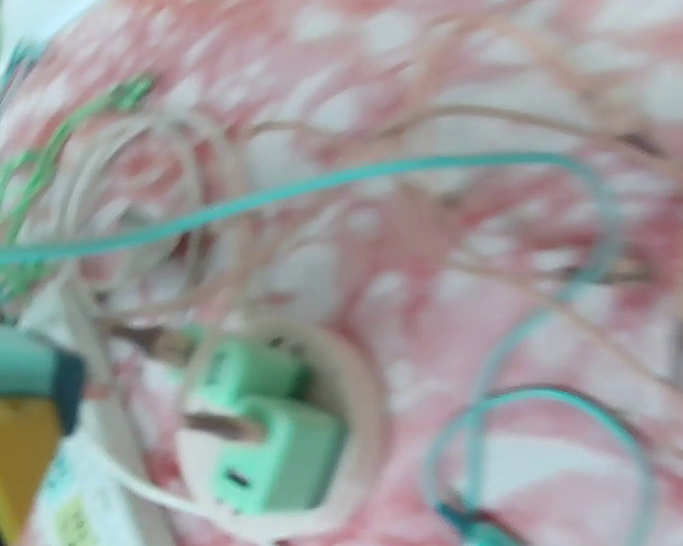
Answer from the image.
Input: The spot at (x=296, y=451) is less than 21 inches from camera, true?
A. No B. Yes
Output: B
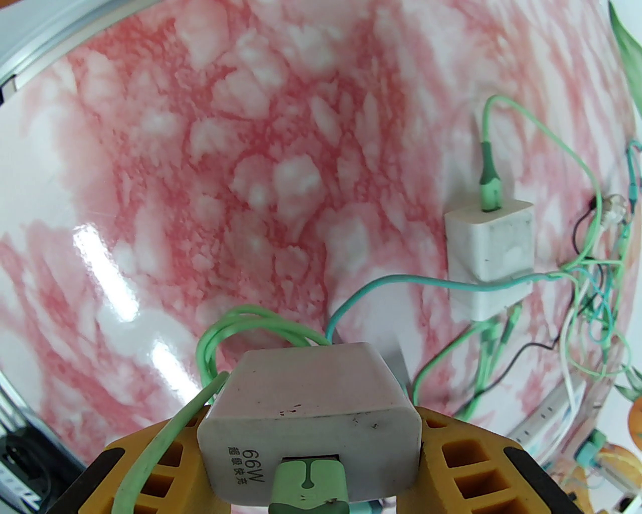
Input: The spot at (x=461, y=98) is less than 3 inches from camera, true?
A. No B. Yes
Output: A
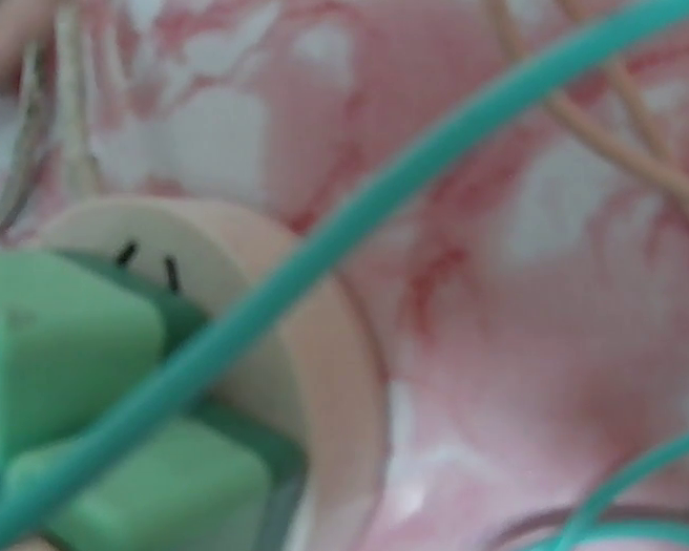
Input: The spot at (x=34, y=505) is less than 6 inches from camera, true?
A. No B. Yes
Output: B
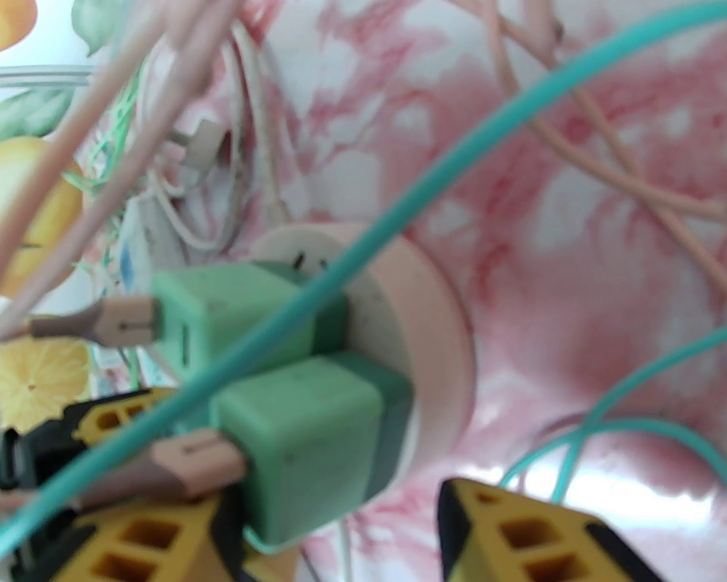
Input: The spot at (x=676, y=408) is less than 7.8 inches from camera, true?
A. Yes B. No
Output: A
